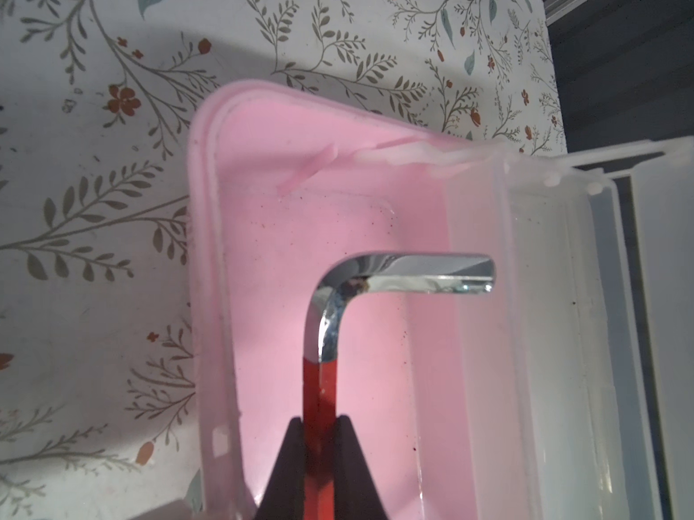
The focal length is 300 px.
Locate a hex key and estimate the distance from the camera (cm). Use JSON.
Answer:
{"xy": [320, 388], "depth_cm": 8.5}

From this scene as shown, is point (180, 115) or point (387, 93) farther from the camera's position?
point (387, 93)

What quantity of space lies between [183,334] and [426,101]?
0.797ft

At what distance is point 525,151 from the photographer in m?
0.357

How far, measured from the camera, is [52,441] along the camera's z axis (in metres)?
0.100

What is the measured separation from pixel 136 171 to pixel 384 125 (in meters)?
0.108

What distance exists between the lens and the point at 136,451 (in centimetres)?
11.4

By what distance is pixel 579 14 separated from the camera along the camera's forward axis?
1.539ft

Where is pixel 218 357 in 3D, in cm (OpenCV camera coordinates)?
(-3.3, 2.4, 7.4)

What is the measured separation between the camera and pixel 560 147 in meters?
0.420

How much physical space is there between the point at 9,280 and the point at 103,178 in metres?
0.048

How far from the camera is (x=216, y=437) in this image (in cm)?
7.3

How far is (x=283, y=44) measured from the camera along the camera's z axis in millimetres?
177

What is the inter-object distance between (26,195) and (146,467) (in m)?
0.111

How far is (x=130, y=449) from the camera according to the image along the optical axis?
11.3 centimetres

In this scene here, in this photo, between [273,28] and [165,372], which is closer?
[165,372]

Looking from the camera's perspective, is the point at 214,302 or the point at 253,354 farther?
the point at 253,354

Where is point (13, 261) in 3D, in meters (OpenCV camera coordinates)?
(-0.122, 0.001, 0.098)
